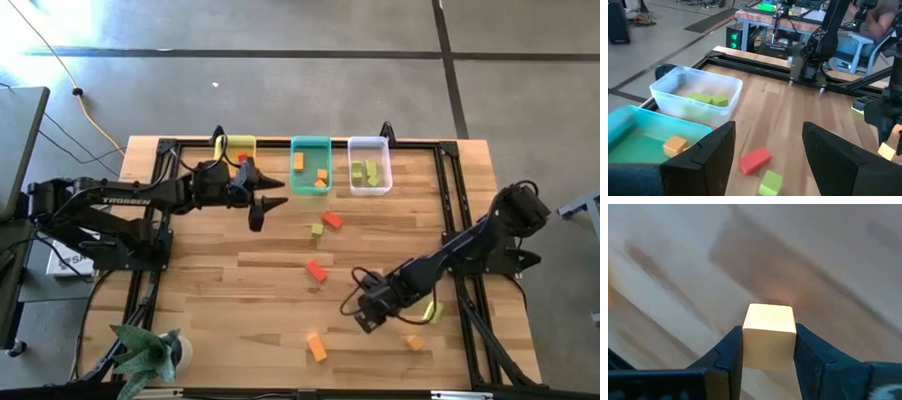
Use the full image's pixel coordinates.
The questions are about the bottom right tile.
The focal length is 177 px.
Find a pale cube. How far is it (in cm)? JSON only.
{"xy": [770, 334], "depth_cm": 9.2}
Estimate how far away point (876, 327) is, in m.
0.11
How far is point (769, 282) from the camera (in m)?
0.12
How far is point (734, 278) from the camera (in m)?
0.12
